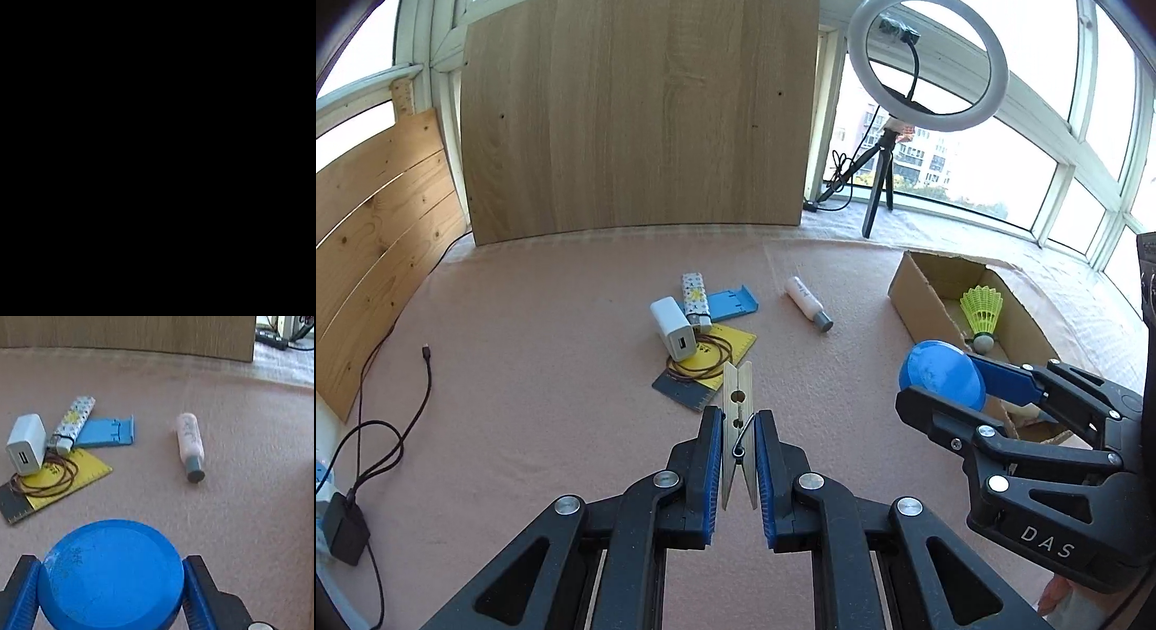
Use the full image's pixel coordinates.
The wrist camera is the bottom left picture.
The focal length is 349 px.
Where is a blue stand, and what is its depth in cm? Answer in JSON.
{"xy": [107, 431], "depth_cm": 33.3}
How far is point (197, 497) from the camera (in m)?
0.267
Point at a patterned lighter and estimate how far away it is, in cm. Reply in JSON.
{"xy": [75, 417], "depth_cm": 33.5}
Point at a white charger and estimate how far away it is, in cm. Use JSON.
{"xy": [26, 443], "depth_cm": 28.2}
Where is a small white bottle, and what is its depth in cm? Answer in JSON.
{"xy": [190, 447], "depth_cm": 28.5}
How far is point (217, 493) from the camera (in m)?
0.267
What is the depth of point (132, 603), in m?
0.099
